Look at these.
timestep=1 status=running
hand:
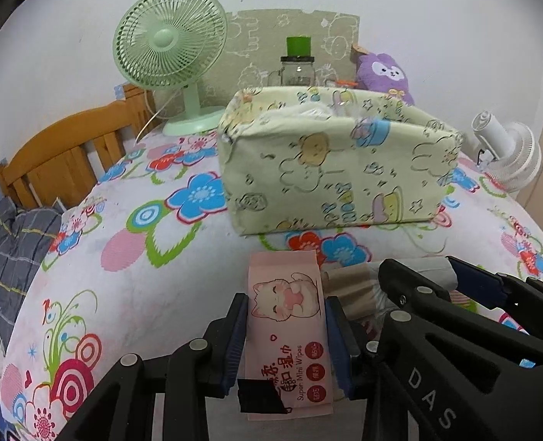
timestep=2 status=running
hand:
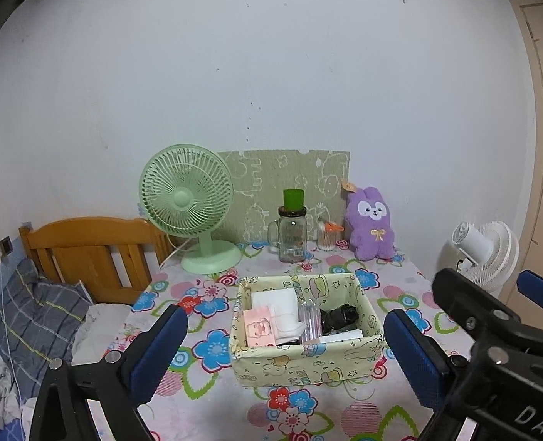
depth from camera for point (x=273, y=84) approx. 60.2 cm
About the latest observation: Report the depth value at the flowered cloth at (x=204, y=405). approx. 24.6 cm
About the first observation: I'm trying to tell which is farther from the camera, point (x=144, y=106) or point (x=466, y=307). point (x=144, y=106)
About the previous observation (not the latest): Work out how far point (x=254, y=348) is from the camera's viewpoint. approx. 9.9 cm
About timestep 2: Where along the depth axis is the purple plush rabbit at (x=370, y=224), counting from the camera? approx. 61.3 cm
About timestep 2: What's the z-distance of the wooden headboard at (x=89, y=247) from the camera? approx. 72.4 cm
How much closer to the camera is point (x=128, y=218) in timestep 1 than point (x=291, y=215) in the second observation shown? 34.3 cm
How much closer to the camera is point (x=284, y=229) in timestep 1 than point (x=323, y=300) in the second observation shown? 19.4 cm
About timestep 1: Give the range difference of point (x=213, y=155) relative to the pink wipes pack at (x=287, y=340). approx. 24.1 cm
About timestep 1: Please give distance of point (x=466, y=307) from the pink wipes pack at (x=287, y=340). approx. 14.6 cm
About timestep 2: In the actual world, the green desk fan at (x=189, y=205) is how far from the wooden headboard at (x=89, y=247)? approx. 61.0 cm
